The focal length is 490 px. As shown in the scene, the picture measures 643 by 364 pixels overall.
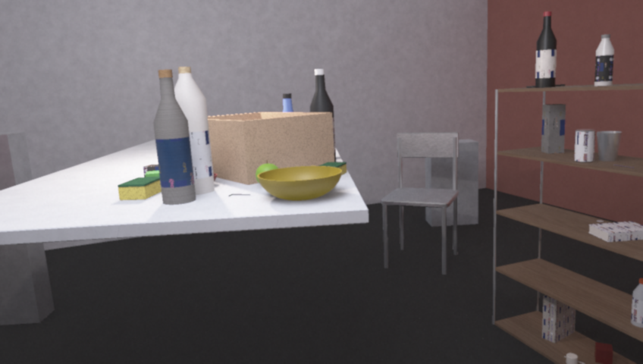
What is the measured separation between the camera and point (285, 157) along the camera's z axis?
4.470 feet

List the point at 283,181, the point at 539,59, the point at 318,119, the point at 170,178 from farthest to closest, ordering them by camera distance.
the point at 539,59 > the point at 318,119 > the point at 170,178 > the point at 283,181

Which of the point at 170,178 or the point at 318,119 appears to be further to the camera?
the point at 318,119

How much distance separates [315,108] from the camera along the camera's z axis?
4.957ft

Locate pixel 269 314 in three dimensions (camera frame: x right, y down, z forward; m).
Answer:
(-0.281, 0.717, 2.646)

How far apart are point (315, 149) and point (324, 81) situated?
239 mm

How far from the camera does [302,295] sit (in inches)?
112.89

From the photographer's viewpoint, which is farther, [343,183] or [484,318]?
[484,318]

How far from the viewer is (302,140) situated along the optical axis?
139.1cm

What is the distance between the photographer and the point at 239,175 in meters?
1.33

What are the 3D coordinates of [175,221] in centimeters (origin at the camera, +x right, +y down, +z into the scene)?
(-29.0, 7.9, 97.2)

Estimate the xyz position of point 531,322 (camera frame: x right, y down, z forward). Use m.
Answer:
(1.021, 0.685, 2.378)

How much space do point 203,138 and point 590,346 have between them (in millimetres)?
1933

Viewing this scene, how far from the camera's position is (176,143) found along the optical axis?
108.8 cm

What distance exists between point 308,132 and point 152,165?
49.1 cm

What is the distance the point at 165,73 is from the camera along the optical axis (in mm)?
1079

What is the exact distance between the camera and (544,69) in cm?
198.8

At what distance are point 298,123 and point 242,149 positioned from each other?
0.18m

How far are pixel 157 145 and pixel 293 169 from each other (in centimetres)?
32.3

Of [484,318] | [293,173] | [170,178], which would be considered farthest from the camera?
[484,318]

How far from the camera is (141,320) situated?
8.719ft

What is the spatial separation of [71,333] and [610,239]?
2.55 meters

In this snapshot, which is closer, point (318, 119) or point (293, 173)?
point (293, 173)
